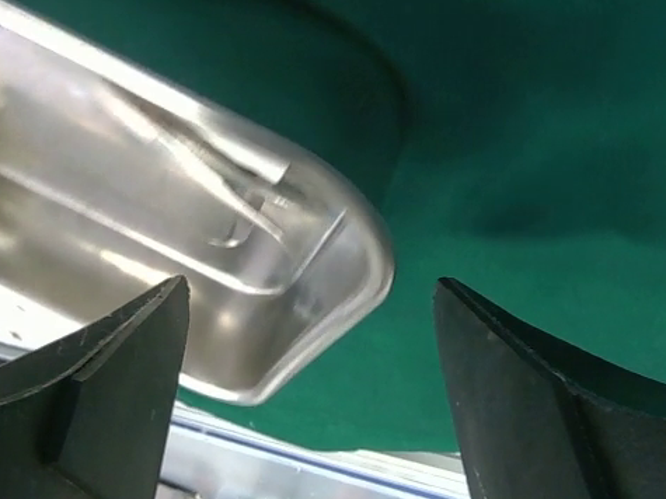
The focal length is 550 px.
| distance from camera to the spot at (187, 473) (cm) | 77.6 |
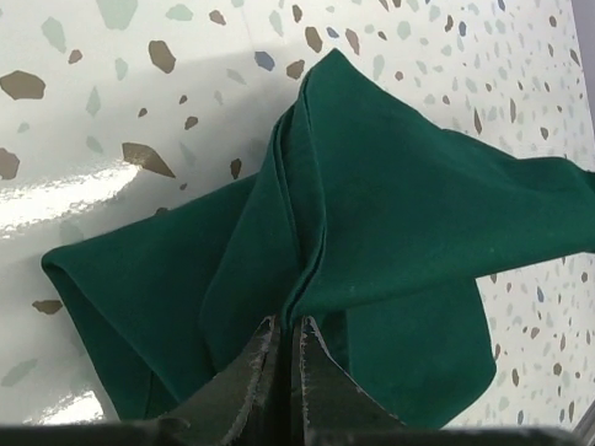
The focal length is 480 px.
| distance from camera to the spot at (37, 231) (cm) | 23.8 |
